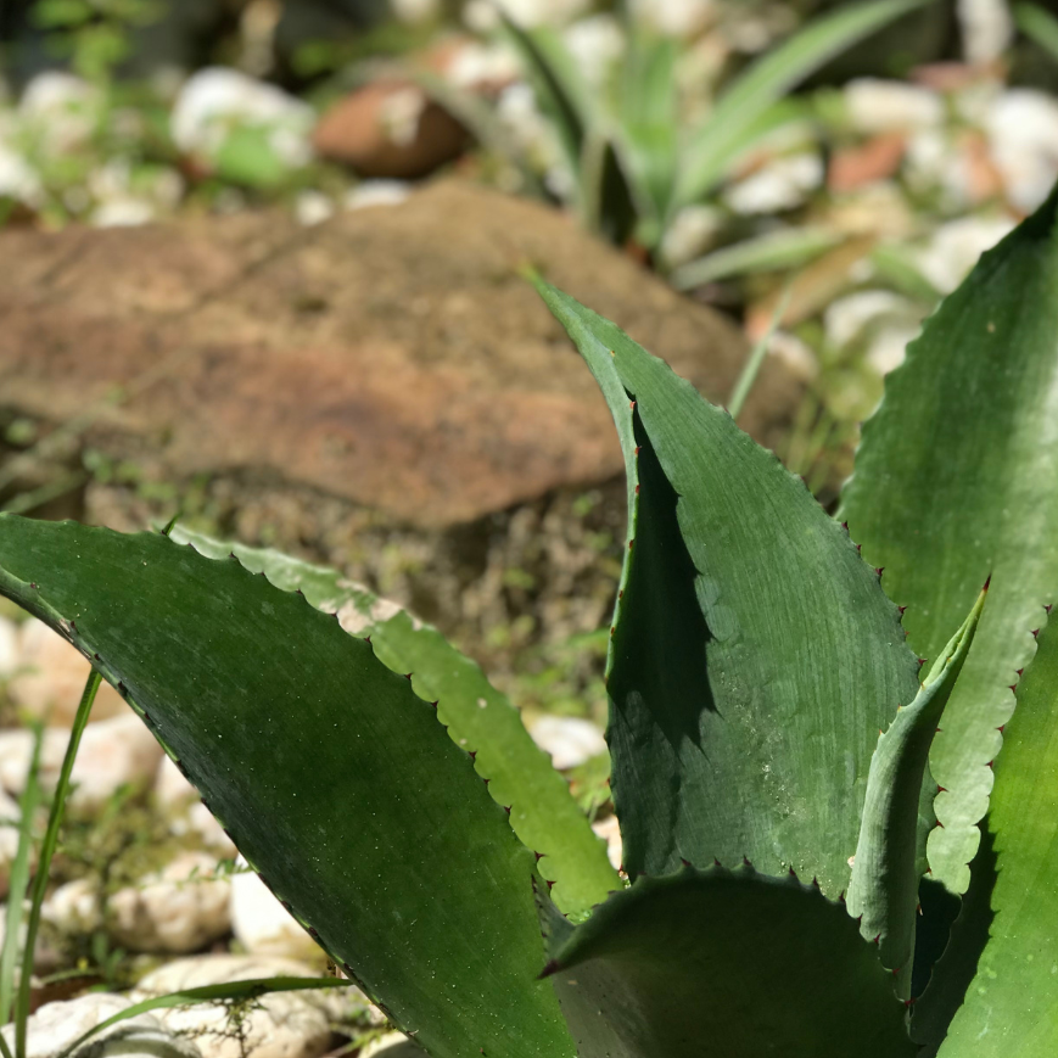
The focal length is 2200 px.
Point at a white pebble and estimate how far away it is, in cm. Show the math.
Position in the image: (259, 1024)
Edges: (141, 979), (325, 1051)
Apparent size = √((325 − 141)² + (1051 − 979)²) = 198 px
Physical size ≈ 6.1 cm
Depth = focal length × physical size ÷ apparent size = 2200 × 6.1 ÷ 198 = 67.8 cm
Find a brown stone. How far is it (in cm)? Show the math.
Position in the image: (390, 132)
Edges: (315, 129), (470, 135)
Apparent size = √((470 − 315)² + (135 − 129)²) = 155 px
Physical size ≈ 10.0 cm
Depth = focal length × physical size ÷ apparent size = 2200 × 10.0 ÷ 155 = 141.9 cm
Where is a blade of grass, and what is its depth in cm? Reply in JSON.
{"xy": [45, 880], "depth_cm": 59.3}
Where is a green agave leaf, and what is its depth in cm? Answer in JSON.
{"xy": [1007, 470], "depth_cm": 62.3}
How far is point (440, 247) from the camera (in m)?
1.086
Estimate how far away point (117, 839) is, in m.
0.823
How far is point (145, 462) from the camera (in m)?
0.945
